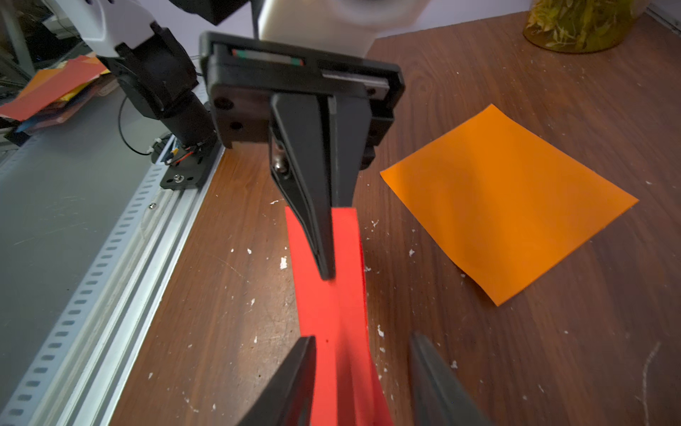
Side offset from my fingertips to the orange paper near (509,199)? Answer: Roughly 175mm to the right.
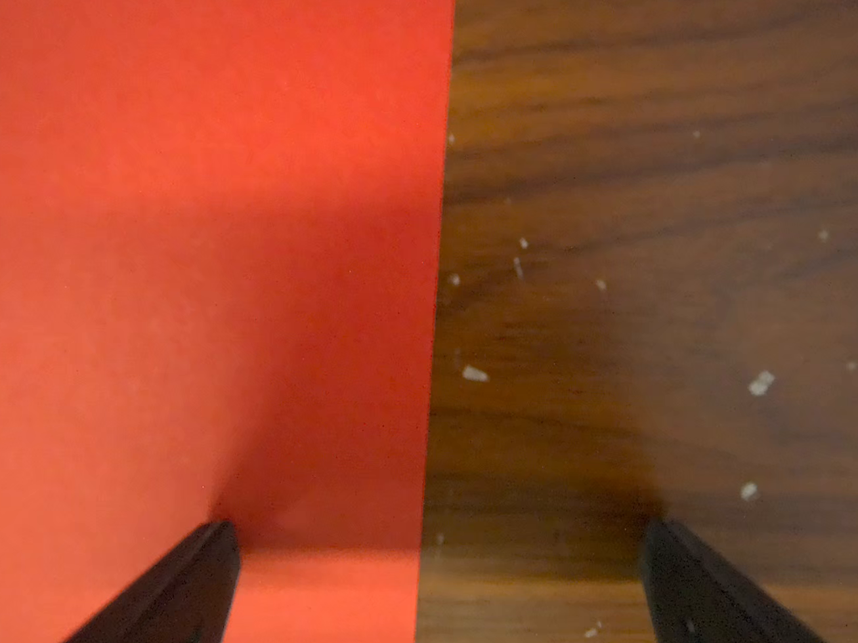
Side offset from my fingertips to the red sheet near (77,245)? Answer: Roughly 61mm to the left.
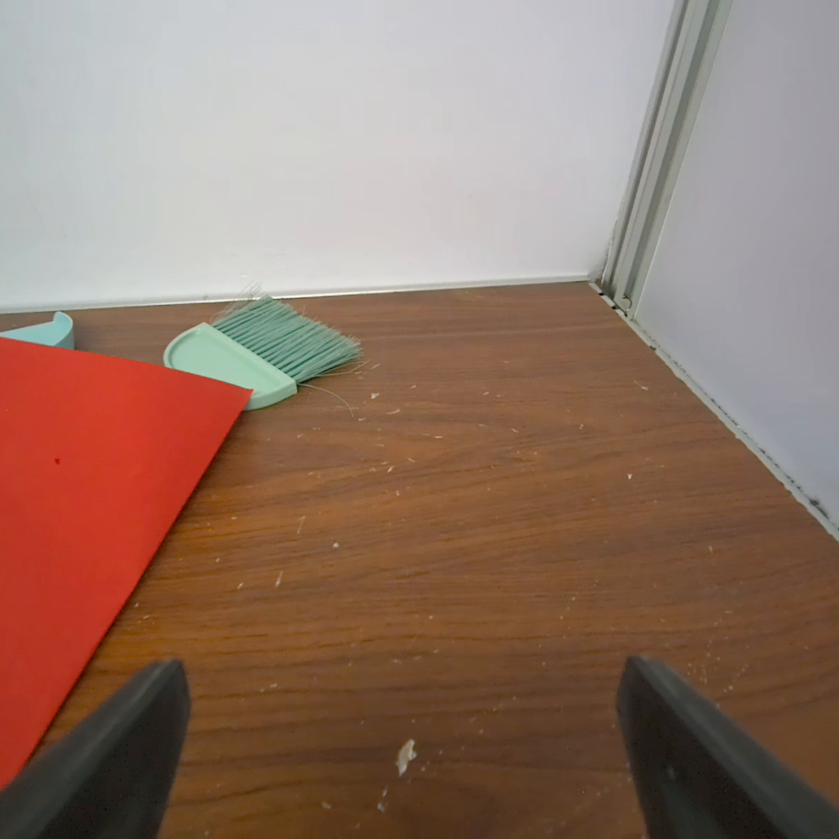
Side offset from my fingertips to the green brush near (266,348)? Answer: Roughly 97mm to the left.
